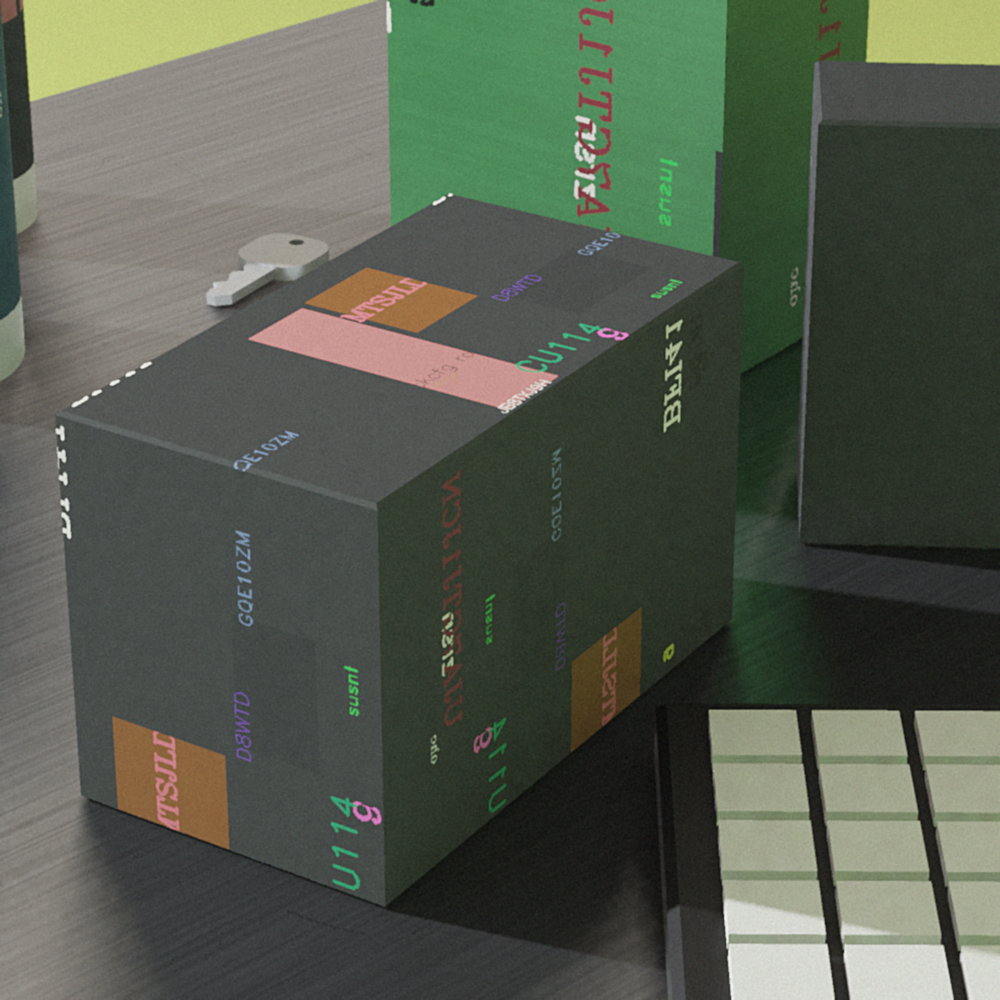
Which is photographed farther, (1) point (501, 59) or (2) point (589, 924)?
(1) point (501, 59)

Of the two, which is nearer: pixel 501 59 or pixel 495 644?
pixel 495 644

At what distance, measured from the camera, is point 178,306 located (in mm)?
823

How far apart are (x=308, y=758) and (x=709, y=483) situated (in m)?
0.115

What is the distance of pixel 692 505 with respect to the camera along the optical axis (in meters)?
0.648

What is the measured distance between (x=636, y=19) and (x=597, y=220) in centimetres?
5.2

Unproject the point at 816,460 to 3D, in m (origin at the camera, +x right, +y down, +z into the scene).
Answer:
(0.067, -0.008, 0.698)

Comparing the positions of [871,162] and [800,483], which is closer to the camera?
[871,162]

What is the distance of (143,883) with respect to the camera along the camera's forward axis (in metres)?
0.591

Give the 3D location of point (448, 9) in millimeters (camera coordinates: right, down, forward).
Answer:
(-12, -116, 786)

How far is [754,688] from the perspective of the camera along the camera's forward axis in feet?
2.143

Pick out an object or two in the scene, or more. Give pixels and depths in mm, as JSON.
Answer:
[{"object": "key", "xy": [269, 265], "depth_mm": 837}]

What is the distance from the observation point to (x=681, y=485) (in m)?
0.642

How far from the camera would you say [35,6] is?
3151 mm

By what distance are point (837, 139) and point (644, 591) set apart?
0.102 metres

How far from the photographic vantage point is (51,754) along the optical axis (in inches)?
24.85

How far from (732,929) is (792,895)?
0.015m

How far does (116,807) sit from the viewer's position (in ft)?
2.009
